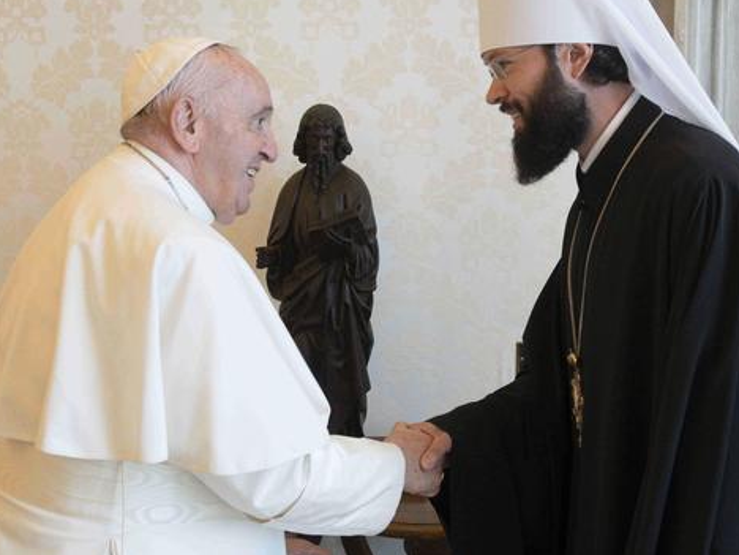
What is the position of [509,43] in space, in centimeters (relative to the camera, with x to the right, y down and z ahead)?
(29, -48, 203)

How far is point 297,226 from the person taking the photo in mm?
3431

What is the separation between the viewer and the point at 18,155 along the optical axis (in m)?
3.98

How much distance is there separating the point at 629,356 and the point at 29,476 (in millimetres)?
1115

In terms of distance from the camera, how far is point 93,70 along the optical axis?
12.9ft

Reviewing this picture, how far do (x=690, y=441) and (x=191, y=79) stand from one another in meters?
1.10

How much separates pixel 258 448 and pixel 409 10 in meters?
2.59

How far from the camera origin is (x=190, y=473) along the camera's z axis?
1803 millimetres

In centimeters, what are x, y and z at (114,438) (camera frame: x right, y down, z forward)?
(-43, 27, 167)

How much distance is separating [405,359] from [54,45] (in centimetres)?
186

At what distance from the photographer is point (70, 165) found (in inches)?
156

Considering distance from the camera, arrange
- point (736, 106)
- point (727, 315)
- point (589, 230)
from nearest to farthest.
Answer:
point (727, 315) → point (589, 230) → point (736, 106)

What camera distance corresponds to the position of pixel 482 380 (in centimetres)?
403

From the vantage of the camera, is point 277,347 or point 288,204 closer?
point 277,347

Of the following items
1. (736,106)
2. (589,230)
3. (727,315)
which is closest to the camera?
(727,315)

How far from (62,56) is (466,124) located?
1612mm

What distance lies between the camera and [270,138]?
2008 millimetres

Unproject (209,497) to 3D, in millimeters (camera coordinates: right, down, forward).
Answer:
(-293, 402, 1817)

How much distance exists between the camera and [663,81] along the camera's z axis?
182 cm

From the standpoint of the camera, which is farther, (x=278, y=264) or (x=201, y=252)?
(x=278, y=264)

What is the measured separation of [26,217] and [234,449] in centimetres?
268

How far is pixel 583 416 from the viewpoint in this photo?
1905 millimetres

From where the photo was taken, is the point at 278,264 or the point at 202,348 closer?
the point at 202,348
